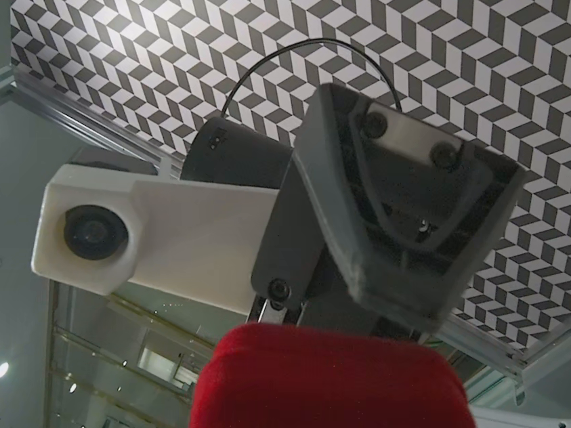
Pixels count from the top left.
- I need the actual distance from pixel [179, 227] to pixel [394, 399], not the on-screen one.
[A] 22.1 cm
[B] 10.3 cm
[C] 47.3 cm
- B
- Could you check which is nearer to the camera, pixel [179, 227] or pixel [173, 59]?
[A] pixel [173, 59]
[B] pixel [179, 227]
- B
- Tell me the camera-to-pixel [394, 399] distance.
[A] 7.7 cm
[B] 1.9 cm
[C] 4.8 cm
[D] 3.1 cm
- A
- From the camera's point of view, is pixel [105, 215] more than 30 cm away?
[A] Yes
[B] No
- B
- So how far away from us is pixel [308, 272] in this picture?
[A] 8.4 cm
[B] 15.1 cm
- B
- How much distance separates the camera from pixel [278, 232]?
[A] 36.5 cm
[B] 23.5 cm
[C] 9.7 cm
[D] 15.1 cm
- D
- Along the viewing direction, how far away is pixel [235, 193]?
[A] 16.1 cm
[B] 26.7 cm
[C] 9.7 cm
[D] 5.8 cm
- A
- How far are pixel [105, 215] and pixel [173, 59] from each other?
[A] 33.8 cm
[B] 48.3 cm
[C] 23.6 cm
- B
